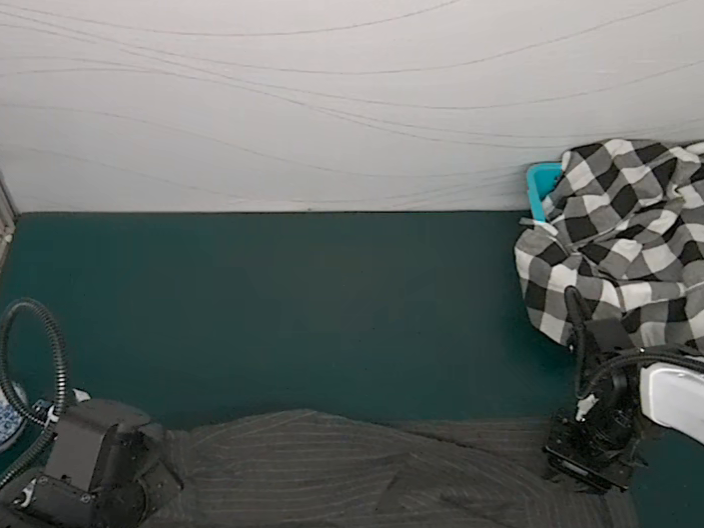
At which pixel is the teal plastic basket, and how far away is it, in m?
(541, 180), 1.168 m
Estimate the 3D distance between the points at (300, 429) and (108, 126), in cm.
58.4
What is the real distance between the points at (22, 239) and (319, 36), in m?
0.616
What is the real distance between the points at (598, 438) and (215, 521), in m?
0.427
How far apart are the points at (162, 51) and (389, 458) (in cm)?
65.1
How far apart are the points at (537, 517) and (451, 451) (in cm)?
12.9
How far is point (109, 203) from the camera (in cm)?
123.3
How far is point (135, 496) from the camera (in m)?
0.631
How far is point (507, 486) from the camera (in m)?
0.907
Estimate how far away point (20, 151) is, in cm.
117.1
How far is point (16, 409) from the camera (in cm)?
63.6
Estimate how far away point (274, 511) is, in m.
0.862
